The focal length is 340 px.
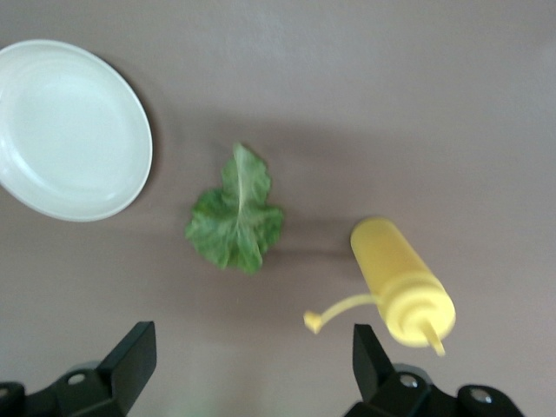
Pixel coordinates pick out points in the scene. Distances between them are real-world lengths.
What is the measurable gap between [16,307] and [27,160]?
233mm

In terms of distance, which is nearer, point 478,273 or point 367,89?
point 367,89

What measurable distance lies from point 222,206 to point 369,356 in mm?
327

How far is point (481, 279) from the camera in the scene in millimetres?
476

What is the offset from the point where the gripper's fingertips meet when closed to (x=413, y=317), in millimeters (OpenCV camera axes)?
(126, 33, 125)

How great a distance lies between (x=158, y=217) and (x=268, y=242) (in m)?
0.148

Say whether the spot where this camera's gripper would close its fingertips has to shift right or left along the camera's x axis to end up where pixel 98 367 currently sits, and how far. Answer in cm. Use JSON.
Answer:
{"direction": "left", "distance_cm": 5.2}

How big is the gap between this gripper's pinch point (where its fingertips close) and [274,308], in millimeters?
339

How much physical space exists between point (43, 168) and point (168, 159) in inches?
6.06

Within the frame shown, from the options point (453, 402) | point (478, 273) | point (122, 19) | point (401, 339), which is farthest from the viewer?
point (478, 273)

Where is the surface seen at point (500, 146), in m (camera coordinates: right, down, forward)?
(0.270, -0.078, 0.407)

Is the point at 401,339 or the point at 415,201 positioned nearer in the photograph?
the point at 401,339

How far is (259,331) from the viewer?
50.6cm

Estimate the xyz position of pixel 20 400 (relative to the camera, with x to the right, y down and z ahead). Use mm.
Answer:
(-79, 58, 101)

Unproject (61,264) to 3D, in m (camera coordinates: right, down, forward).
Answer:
(-0.303, 0.076, 0.462)

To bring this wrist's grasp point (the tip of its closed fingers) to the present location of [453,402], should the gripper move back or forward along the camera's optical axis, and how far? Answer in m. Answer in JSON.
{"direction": "back", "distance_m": 0.064}

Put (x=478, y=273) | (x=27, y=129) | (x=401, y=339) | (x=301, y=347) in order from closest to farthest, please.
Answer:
(x=401, y=339) → (x=27, y=129) → (x=478, y=273) → (x=301, y=347)

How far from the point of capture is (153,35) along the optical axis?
14.20 inches

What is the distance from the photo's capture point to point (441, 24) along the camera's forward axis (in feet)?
1.177

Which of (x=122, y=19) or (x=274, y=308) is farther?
(x=274, y=308)

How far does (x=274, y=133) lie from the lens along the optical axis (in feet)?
1.313

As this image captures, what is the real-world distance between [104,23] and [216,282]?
0.340 meters

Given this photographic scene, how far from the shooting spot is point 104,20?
35.5cm

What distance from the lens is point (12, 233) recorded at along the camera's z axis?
444mm

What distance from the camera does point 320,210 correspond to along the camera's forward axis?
1.430 feet

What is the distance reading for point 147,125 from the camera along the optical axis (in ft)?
1.234

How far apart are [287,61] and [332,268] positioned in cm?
27.2
